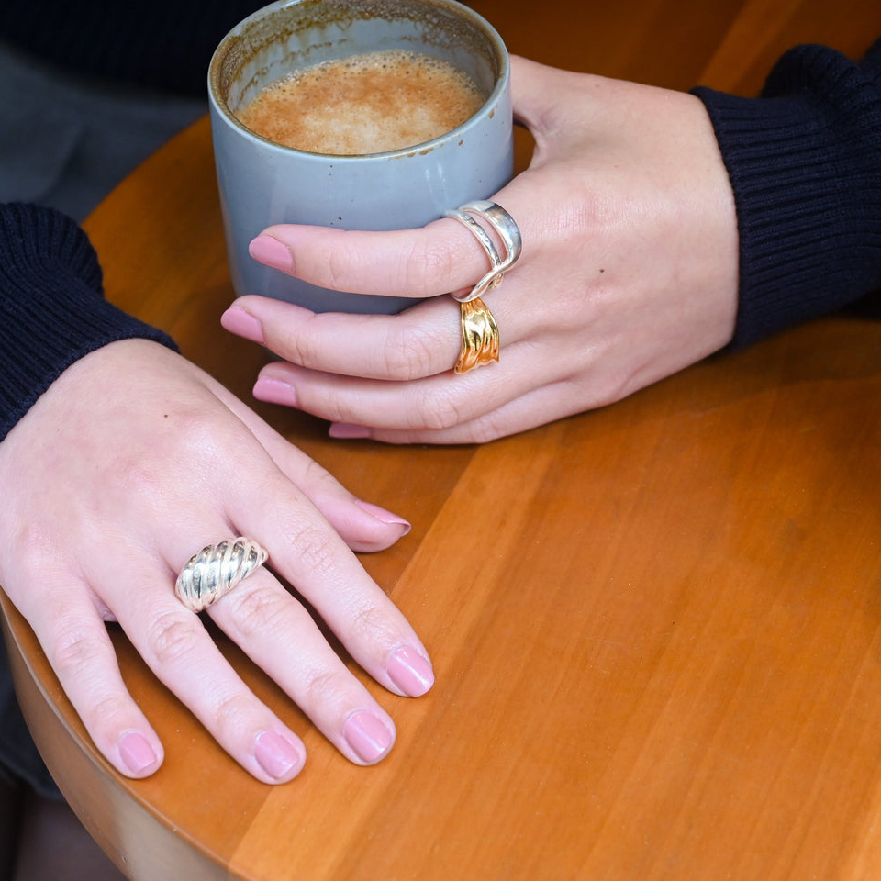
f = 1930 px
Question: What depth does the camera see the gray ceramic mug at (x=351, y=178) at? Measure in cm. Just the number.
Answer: 49.6

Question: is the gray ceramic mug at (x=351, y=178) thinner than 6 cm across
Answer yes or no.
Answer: no

